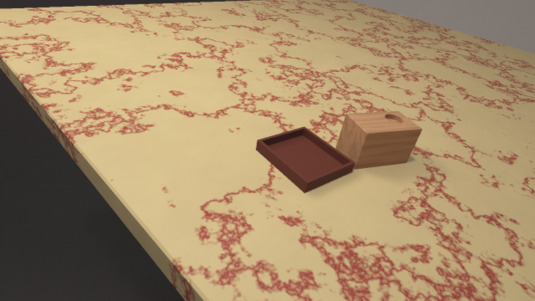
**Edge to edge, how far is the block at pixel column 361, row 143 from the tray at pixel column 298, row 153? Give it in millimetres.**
6

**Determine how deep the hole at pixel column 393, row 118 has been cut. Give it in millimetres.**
5

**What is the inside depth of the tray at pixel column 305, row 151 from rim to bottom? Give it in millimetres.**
9

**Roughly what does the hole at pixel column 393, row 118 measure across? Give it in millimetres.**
20

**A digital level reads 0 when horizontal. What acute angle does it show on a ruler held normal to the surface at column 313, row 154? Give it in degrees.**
90

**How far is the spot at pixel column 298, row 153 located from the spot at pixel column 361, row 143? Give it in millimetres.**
65

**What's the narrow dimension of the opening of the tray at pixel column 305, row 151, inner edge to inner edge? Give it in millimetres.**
61

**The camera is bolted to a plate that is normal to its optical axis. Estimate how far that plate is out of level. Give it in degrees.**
56

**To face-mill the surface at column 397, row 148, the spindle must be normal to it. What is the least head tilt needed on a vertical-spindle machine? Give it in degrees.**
90

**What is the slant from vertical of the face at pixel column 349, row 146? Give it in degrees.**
0

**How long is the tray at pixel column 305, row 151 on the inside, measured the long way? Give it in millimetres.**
71

